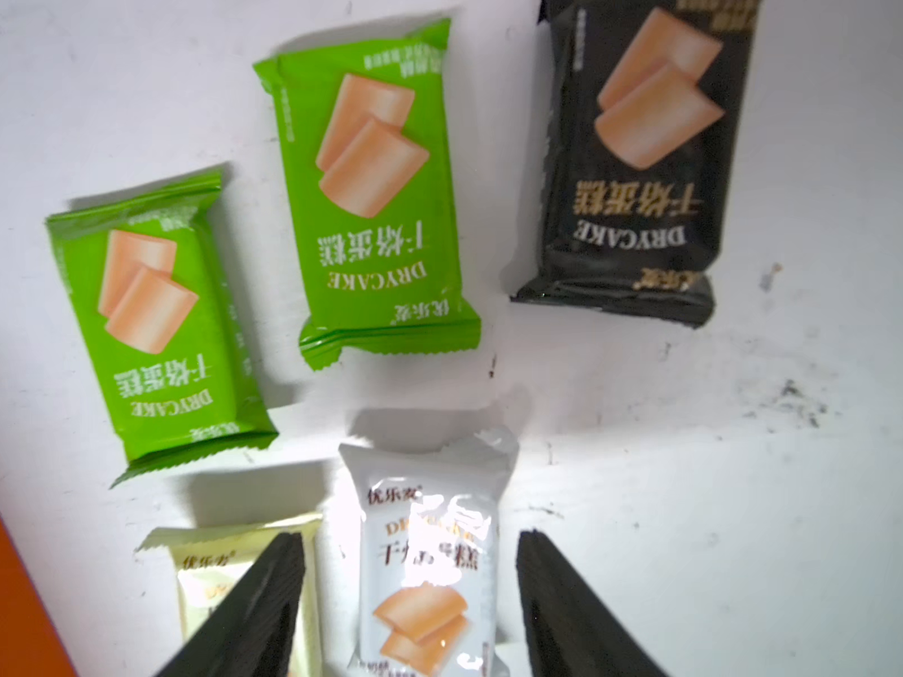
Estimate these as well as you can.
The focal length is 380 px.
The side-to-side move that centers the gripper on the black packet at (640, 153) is 57 mm to the right.
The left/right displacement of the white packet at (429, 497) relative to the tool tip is 7 mm to the right.
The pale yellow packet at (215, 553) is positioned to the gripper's left.
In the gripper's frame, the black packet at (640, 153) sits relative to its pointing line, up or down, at 83 mm up.
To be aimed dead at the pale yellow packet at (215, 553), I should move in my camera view down.
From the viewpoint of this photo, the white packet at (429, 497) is 112 mm away.
